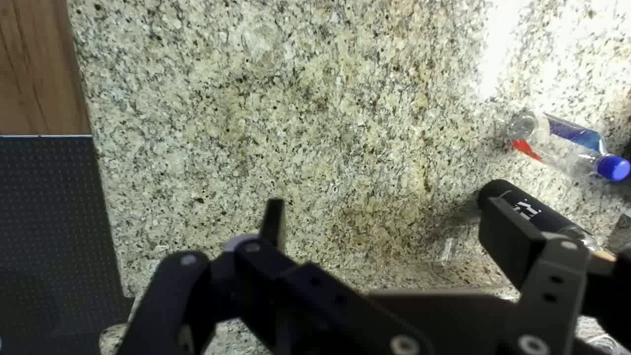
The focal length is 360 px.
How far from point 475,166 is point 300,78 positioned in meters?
0.349

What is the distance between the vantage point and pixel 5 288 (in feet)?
4.831

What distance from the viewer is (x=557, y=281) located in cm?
9.2

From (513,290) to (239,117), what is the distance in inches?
21.82

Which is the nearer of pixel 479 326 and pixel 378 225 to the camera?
pixel 479 326

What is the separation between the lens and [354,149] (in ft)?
1.884

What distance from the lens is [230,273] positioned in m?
0.112

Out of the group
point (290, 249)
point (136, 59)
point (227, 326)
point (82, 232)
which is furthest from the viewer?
point (82, 232)

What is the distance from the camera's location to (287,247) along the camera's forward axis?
62.5 cm

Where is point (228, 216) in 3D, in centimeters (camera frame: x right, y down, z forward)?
(-14.2, 6.1, 57.6)

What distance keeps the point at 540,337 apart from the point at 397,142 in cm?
52.9

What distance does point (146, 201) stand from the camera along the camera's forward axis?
538mm

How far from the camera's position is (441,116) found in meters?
0.582

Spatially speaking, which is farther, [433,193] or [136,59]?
[433,193]

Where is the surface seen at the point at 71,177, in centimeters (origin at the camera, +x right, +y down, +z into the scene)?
(-91.4, -0.4, 134.3)

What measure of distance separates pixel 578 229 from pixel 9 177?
1683 mm

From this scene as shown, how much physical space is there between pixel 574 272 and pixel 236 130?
1.554ft

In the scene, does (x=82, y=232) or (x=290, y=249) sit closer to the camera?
(x=290, y=249)

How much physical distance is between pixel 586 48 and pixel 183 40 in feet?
2.032

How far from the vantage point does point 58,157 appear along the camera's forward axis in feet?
4.289

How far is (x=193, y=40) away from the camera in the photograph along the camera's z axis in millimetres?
462

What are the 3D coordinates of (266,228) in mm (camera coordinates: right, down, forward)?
(-19, 18, 131)

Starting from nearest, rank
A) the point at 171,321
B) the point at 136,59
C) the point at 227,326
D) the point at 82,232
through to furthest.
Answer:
the point at 171,321, the point at 136,59, the point at 227,326, the point at 82,232
